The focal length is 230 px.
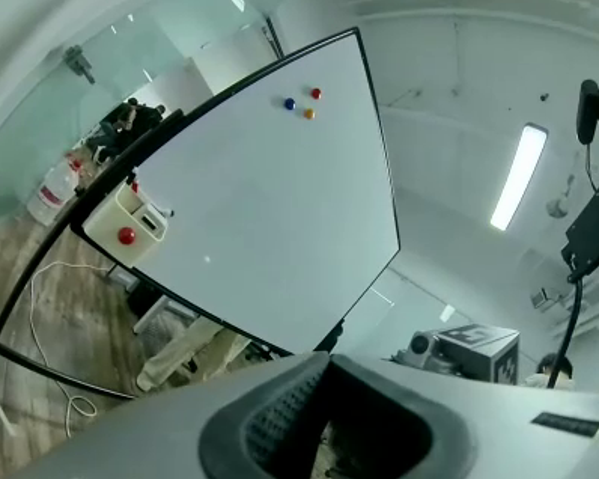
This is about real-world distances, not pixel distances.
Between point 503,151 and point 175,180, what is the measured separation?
2956 mm

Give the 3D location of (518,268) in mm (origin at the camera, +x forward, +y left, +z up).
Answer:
(2370, -3097, -429)

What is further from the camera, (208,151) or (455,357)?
(208,151)

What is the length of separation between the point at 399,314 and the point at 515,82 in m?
3.185

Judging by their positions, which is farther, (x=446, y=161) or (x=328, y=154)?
(x=446, y=161)

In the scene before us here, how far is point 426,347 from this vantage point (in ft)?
0.551

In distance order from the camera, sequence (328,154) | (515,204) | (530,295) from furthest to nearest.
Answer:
(530,295) → (515,204) → (328,154)

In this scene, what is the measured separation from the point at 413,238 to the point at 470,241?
892 millimetres

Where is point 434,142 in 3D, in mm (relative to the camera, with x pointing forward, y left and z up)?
(2507, -1722, 1281)

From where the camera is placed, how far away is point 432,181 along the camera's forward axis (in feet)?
9.814

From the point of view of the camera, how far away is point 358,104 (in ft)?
2.185

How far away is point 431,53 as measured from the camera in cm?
170.0

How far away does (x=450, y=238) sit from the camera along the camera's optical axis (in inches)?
118.79

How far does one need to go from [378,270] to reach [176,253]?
105.7 centimetres

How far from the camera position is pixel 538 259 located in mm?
2162

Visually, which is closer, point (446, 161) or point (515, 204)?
point (515, 204)

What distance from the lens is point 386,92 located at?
8.254ft

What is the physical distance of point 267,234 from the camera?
680 mm

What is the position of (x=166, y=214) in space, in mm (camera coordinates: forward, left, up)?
(469, 292, 54)

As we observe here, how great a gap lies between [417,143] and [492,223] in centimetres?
152.2

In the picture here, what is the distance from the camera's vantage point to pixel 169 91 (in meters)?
2.633

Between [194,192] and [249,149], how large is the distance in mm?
163

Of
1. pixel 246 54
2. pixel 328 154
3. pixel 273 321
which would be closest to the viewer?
pixel 328 154
